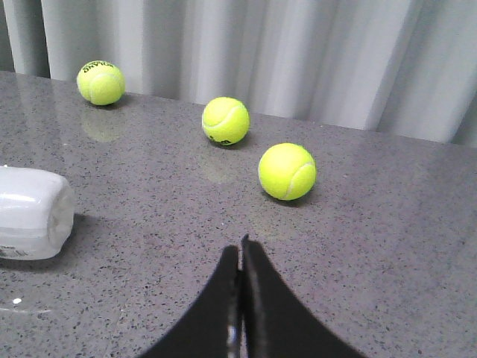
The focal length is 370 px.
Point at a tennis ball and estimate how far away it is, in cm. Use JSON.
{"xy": [100, 80], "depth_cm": 53.8}
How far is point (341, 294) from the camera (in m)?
0.33
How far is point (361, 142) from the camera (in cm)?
60.5
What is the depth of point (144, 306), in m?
0.29
